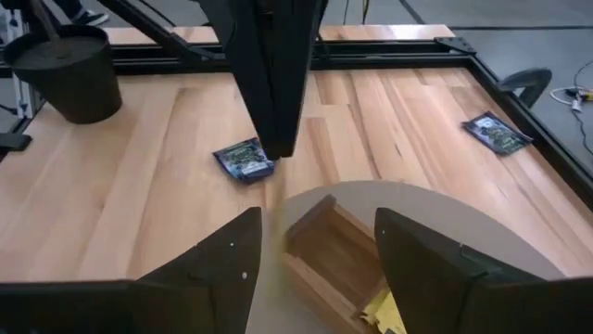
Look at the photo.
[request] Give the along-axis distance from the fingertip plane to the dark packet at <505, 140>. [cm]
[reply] The dark packet at <505, 140>: 32.1 cm.
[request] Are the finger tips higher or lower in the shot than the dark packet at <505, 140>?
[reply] In the shot, the finger tips appear lower than the dark packet at <505, 140>.
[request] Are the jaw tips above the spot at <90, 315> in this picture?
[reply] Yes.
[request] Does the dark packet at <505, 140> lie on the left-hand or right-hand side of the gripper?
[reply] Right, as far as I can tell.
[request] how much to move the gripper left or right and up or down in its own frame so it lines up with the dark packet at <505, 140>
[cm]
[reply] Move 29.3 cm right and 5.7 cm down.
